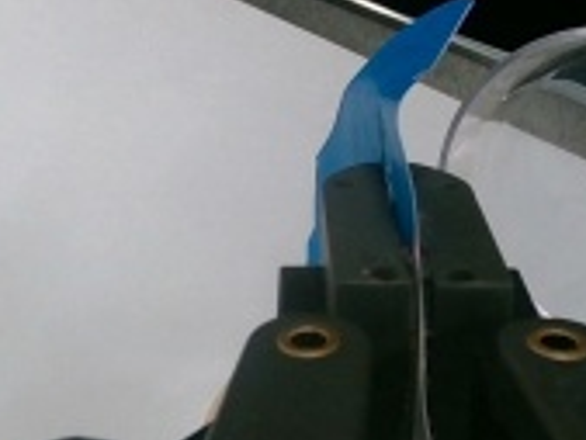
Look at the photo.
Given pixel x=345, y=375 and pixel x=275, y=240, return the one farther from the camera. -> Pixel x=275, y=240
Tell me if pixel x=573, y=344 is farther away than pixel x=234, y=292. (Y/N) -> N
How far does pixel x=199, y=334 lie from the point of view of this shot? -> 28.7 cm
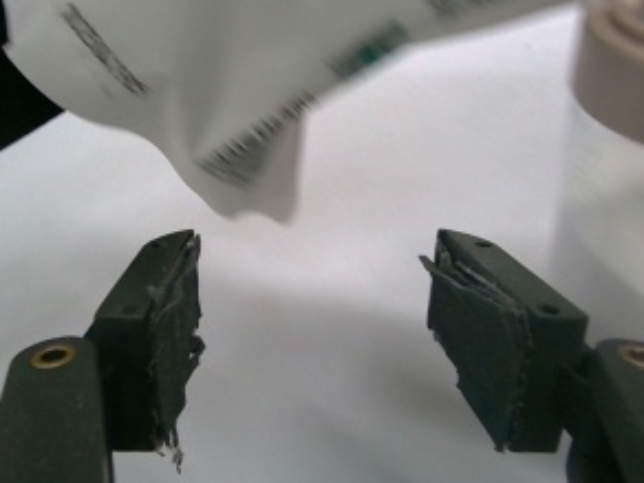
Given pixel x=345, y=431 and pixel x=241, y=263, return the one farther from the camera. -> Pixel x=241, y=263
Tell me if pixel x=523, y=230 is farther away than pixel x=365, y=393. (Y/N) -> Y
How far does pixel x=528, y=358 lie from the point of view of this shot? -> 7.3 cm
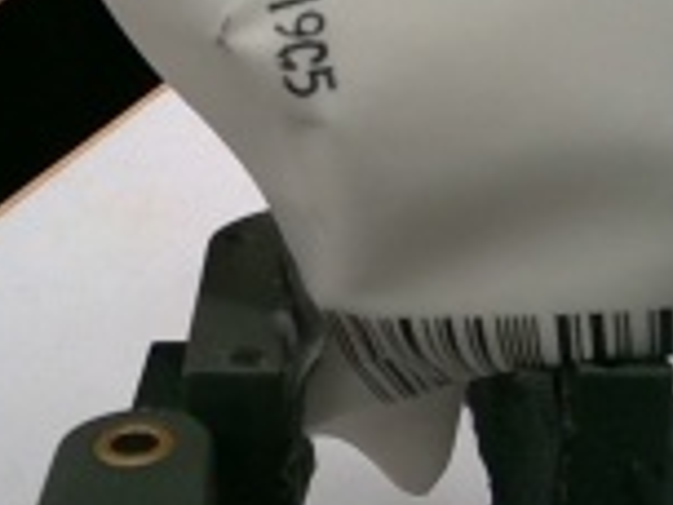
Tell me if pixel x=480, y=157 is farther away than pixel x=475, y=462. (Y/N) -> N
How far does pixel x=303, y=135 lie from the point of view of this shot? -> 7.2 cm
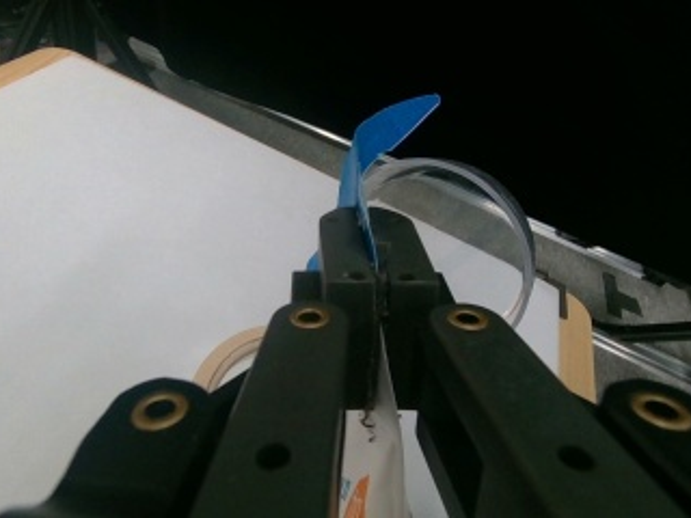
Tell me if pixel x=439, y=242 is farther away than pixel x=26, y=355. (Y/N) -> Y
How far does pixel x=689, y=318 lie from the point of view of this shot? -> 164.9 cm
